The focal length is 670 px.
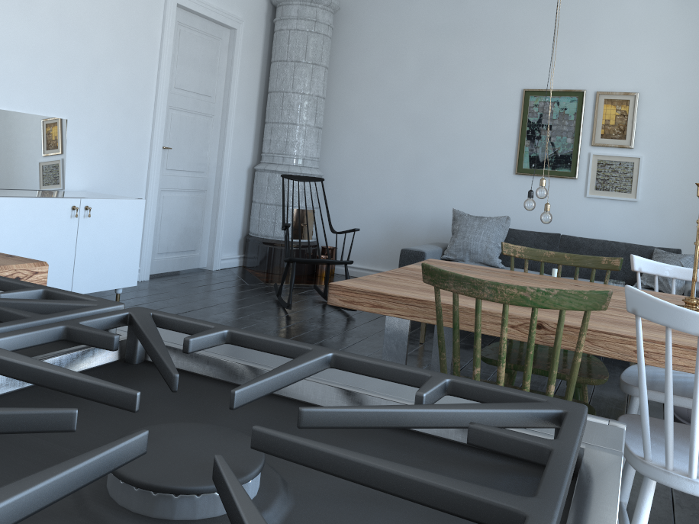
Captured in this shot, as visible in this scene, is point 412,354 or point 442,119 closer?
point 412,354

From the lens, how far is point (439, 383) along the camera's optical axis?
0.40 metres

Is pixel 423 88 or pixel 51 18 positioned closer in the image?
pixel 51 18

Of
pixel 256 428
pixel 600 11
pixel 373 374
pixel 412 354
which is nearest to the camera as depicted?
pixel 256 428

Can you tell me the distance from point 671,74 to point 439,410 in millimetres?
6314

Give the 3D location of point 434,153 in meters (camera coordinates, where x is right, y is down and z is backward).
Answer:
(0.85, -1.08, -6.67)

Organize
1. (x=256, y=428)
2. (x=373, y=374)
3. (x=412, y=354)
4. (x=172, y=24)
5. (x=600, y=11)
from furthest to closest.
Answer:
(x=600, y=11) → (x=172, y=24) → (x=412, y=354) → (x=373, y=374) → (x=256, y=428)

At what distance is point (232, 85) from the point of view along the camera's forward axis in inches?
249

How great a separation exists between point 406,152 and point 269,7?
2094mm

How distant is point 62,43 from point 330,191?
3.33 m

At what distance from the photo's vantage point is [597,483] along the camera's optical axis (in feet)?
1.15

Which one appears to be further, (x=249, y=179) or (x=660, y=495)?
(x=249, y=179)

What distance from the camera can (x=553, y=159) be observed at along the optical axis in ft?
20.4

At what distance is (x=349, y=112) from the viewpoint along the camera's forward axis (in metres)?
7.00

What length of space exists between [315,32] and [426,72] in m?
1.20

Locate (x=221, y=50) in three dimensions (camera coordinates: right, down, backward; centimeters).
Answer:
(-122, -201, -621)

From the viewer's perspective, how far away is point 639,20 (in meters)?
5.83

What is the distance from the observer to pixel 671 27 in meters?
5.73

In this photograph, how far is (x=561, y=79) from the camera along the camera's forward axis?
6.13 meters

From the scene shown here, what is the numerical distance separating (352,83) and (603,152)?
2591 mm

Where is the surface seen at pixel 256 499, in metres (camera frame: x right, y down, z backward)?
(-0.04, 0.11, -0.32)

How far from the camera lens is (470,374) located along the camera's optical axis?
12.8 feet

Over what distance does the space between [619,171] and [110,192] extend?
4361mm
